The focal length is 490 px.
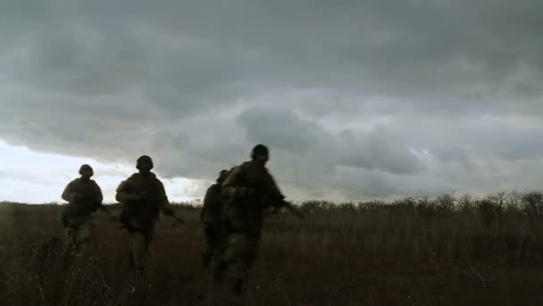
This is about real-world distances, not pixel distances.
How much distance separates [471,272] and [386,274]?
6.54 ft

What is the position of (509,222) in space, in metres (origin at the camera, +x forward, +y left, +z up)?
(14.61, -7.17, -2.08)

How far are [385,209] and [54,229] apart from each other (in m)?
11.9

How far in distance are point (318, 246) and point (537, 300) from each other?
552 cm

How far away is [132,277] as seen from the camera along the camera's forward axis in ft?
21.6

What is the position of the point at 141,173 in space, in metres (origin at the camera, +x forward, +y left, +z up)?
(8.34, 2.23, -0.35)

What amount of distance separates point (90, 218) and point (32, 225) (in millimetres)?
10918

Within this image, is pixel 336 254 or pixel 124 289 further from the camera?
pixel 336 254

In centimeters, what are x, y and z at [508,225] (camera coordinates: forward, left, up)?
(1447, -707, -214)

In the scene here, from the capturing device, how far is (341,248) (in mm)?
13336

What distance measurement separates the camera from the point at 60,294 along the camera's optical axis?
5.30 metres

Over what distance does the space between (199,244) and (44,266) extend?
6.37 metres

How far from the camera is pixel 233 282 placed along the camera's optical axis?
665 centimetres

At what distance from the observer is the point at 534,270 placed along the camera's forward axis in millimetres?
11641

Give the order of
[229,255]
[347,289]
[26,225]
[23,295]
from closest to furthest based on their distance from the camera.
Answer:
1. [23,295]
2. [229,255]
3. [347,289]
4. [26,225]

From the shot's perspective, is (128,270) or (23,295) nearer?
(23,295)

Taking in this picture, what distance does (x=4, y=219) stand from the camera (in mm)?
21500

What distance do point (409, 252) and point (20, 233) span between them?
36.2ft

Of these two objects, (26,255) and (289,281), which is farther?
(289,281)

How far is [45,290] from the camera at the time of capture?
5078mm

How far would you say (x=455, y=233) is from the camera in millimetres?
13836

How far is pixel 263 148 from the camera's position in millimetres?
7316

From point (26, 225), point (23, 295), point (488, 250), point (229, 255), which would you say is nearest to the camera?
point (23, 295)
